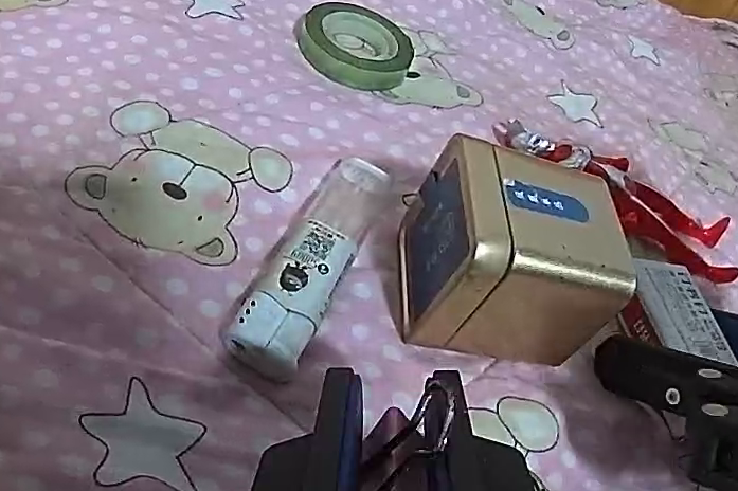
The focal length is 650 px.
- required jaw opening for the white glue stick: 0.8 inches
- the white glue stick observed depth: 6.3 inches
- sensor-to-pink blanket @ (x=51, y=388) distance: 5.2 inches
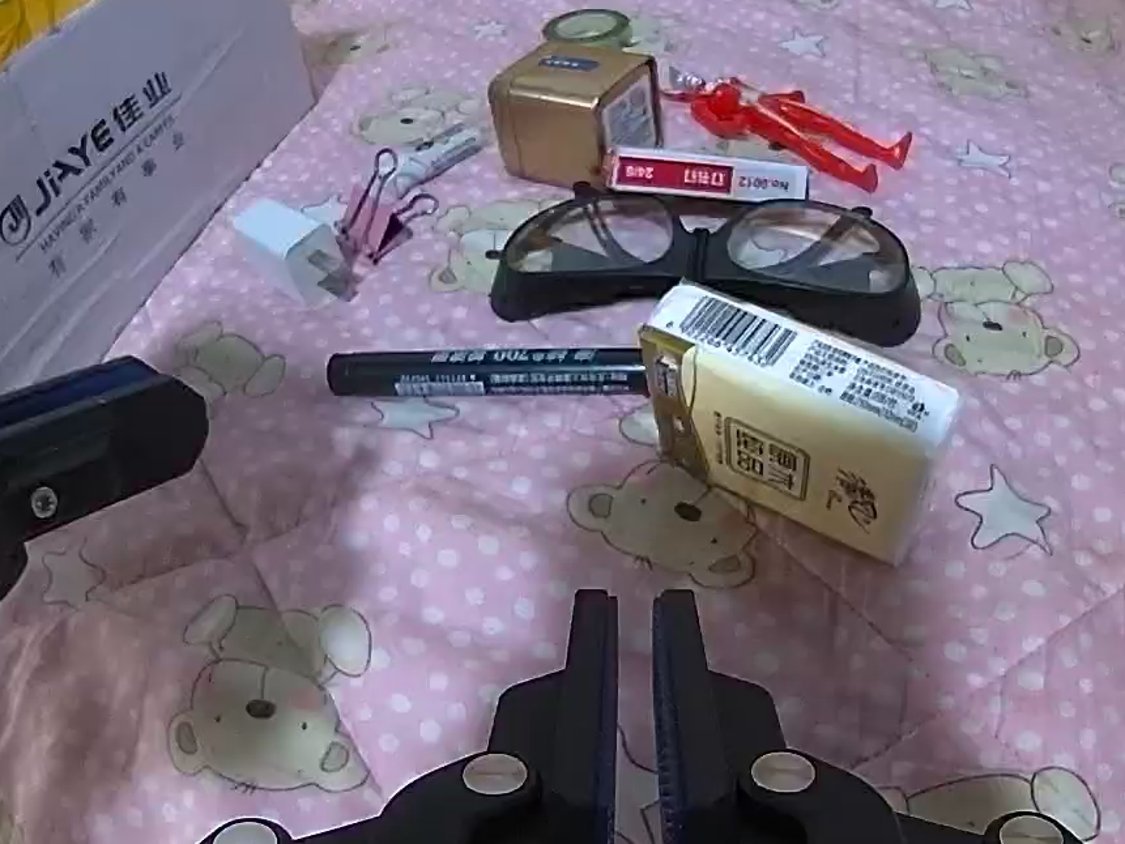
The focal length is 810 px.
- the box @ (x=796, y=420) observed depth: 7.0 inches
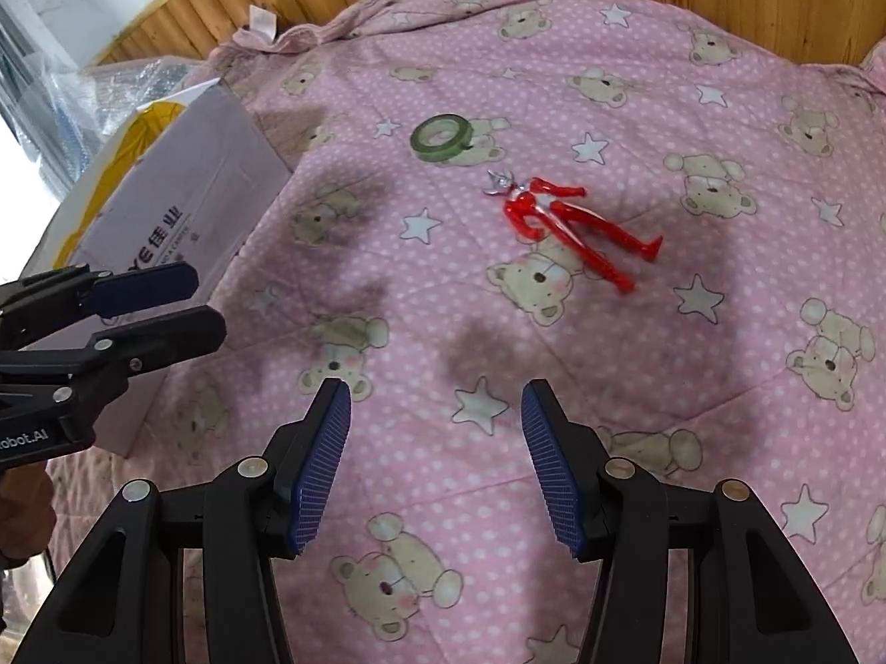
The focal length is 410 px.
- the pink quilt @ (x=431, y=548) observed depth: 6.5 inches
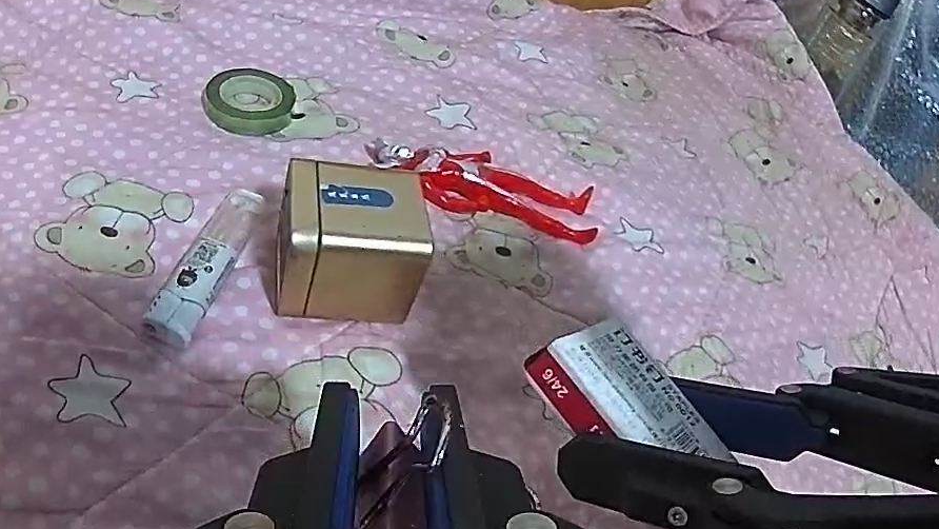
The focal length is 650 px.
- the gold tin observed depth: 8.8 inches
